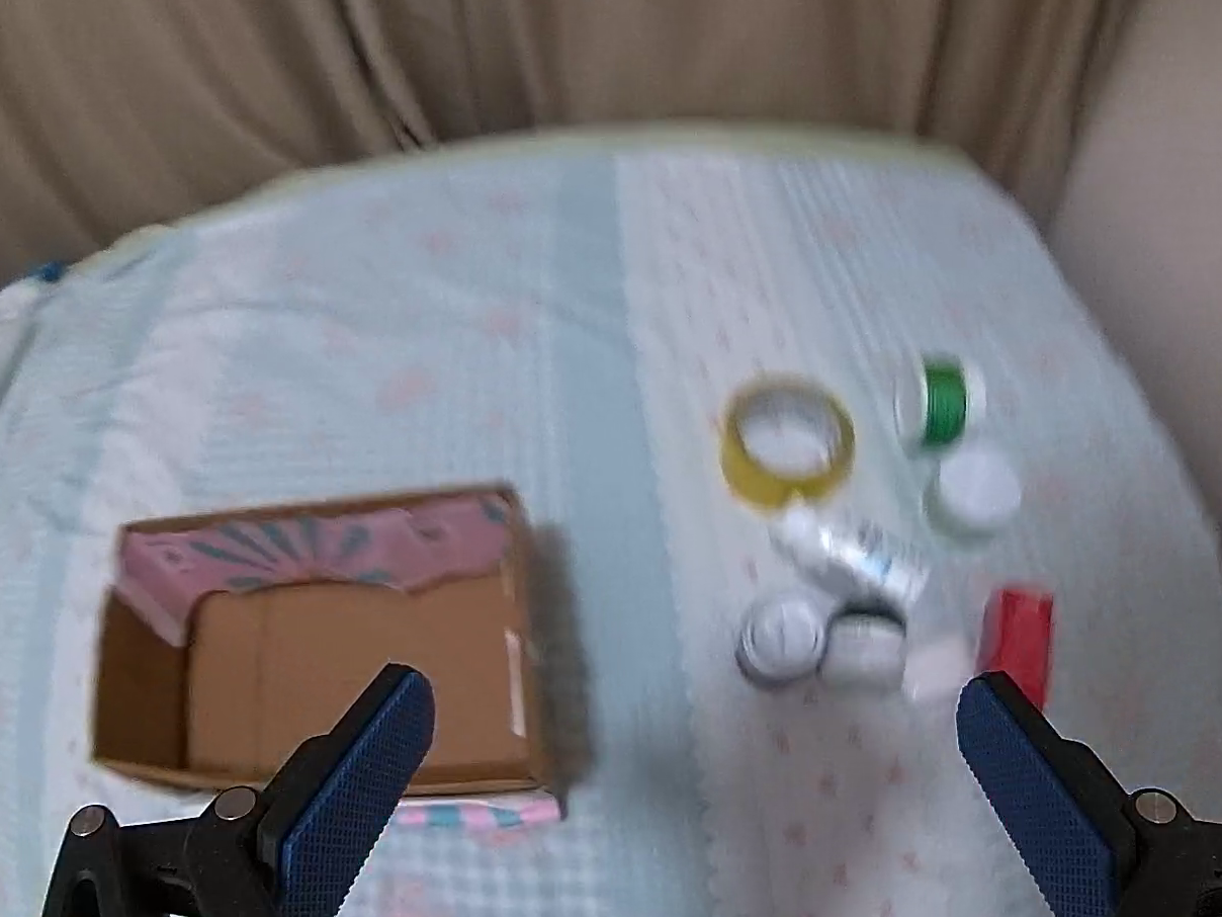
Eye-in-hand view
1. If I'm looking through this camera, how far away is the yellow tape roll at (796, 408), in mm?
Approx. 479 millimetres.
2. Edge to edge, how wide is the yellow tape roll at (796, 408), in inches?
Approx. 3.9 inches.
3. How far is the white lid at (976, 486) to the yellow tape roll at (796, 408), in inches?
Approx. 6.0 inches.
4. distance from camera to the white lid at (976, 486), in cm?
Approx. 43.3 centimetres.
